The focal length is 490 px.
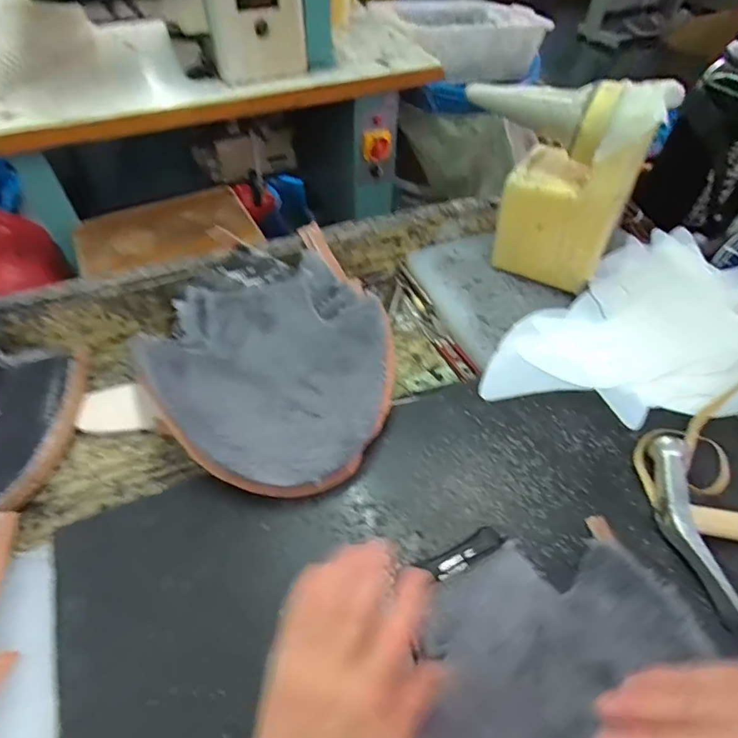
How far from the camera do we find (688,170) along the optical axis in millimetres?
593

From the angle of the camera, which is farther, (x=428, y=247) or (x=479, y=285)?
(x=428, y=247)

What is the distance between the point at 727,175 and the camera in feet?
1.925

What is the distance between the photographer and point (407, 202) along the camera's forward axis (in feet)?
5.052

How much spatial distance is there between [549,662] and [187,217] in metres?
1.067

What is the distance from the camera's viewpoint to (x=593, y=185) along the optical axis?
47.3 centimetres

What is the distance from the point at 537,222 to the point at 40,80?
1.156 metres

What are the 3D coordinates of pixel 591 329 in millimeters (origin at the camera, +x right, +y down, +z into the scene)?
(245, -44, 534)

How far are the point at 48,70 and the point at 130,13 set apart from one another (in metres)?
0.264

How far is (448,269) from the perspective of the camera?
59.4cm

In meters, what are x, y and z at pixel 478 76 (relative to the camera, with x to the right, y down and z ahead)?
(0.307, -0.820, 1.357)

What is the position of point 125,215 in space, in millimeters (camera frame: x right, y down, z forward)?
(-546, -344, 1094)

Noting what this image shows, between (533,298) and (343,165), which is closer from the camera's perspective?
(533,298)

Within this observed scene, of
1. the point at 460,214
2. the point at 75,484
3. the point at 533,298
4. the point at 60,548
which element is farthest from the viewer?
the point at 460,214

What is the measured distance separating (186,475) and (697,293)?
547mm

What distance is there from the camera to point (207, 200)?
111.4cm

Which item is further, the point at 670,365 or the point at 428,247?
the point at 428,247

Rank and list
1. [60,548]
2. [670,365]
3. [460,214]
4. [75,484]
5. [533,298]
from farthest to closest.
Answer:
[460,214] > [533,298] > [670,365] > [75,484] > [60,548]

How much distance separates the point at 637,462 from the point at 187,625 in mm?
381

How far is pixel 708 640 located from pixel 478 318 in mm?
341

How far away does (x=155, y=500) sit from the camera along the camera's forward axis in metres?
0.394

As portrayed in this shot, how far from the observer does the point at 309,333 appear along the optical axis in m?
0.471

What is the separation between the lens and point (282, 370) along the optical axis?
17.83 inches
